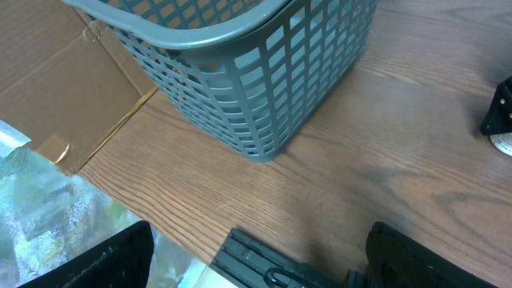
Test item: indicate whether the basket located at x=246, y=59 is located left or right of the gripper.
Left

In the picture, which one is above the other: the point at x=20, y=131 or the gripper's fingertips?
The point at x=20, y=131

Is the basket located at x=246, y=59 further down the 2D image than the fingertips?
No

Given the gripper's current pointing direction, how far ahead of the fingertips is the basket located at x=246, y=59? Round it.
7 inches

